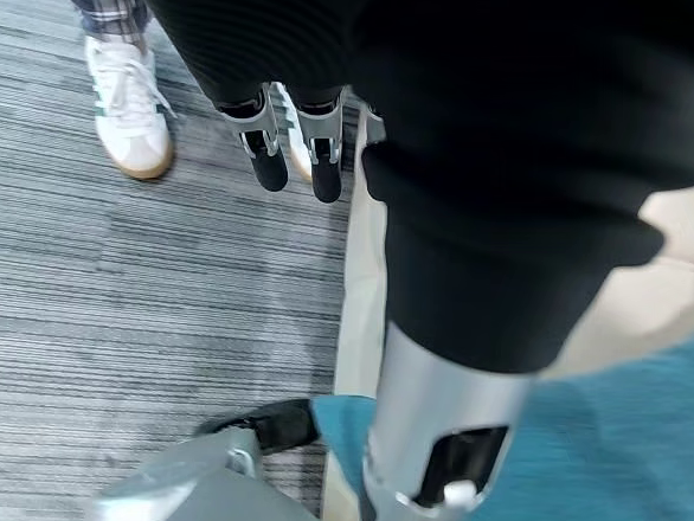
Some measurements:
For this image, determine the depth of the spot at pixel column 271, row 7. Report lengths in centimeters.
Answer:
~6.4 centimeters
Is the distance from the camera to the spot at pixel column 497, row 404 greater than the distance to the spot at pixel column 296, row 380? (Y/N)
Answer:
N
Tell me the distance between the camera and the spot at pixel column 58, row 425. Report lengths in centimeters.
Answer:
~55.7 centimeters
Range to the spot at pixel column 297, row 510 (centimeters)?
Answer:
~17.3 centimeters
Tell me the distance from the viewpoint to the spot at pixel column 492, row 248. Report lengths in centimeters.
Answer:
~5.3 centimeters
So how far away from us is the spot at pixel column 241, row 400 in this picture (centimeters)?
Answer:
~60.6 centimeters
